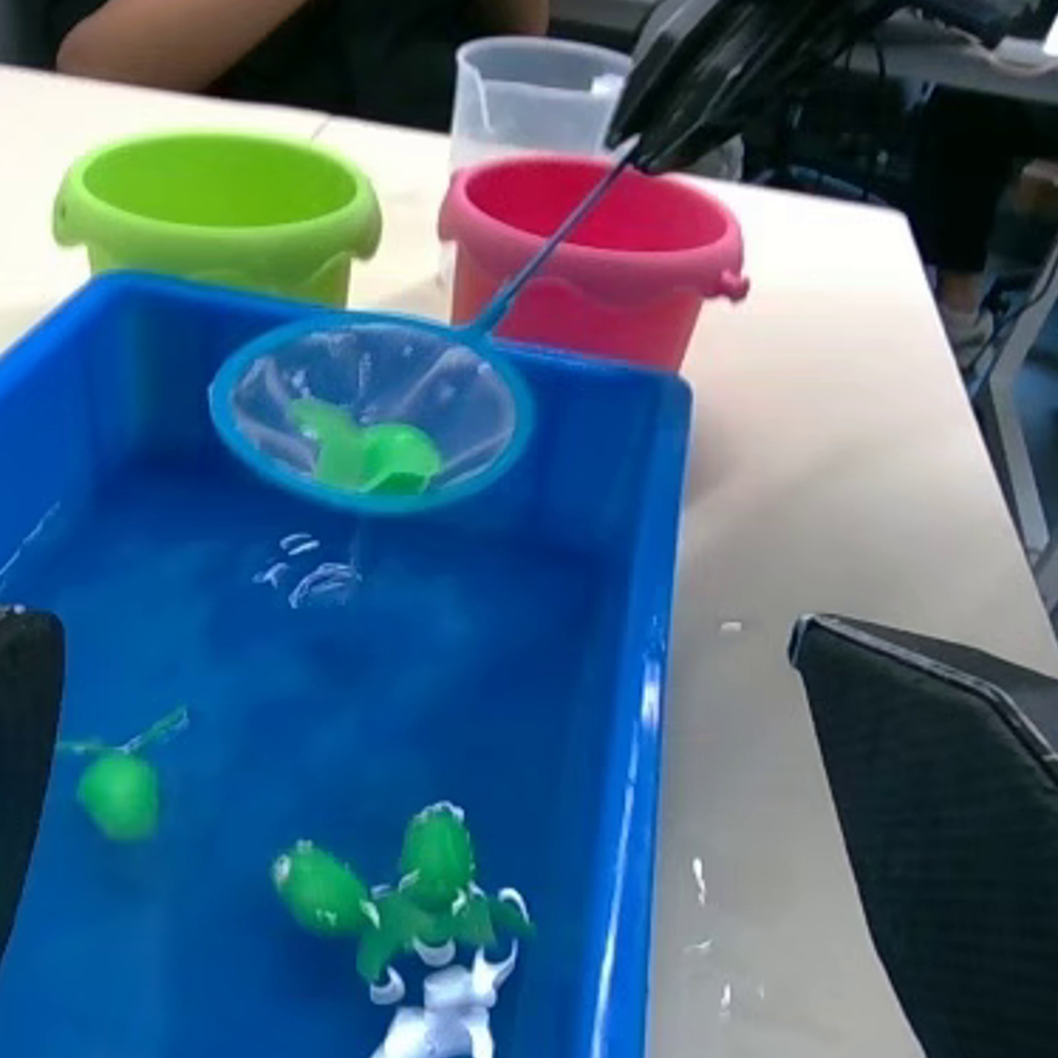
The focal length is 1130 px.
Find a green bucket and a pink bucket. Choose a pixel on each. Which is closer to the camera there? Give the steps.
Green bucket: pixel (154, 190), depth ~ 46.4 cm
Pink bucket: pixel (618, 295), depth ~ 39.2 cm
Compare the depths: 39.2 < 46.4
Answer: pink bucket
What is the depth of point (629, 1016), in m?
0.177
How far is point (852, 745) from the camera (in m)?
0.093
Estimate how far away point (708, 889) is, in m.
0.288
